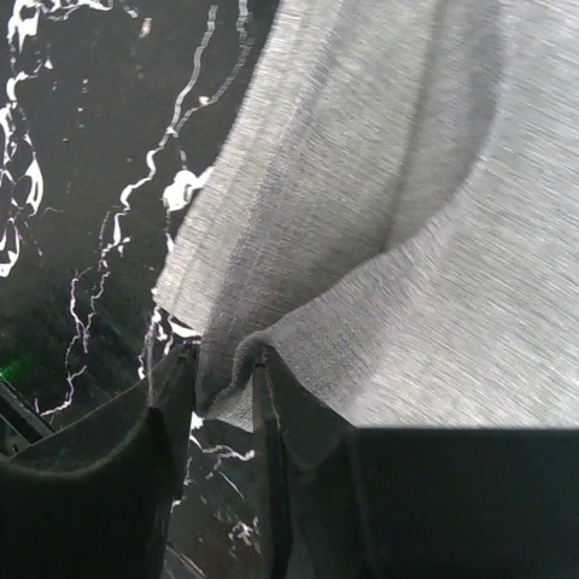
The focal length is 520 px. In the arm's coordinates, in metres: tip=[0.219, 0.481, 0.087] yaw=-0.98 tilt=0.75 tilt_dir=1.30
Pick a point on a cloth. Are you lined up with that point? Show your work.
Cloth: pixel (468, 229)
Where the gripper would land if it went straight down: (283, 312)
Error right in the image: about 0.054 m
Error up in the image: about 0.030 m
Image right, in the arm's axes = (cos(yaw), sin(yaw)) = (cos(-0.98), sin(-0.98)) = (0.557, -0.830)
Image up, in the arm's axes = (-sin(yaw), cos(yaw)) = (0.830, 0.557)
Move = error right * image right + error up * image up = 0.054 * (0.557, -0.830) + 0.030 * (0.830, 0.557) = (0.055, -0.028) m
Target = tip + move = (0.219, 0.481) + (0.055, -0.028) = (0.274, 0.453) m
Length of the move = sqrt(0.055^2 + (-0.028)^2) = 0.062 m
Lined up (within 0.02 m)? 0.062 >= 0.02, so no
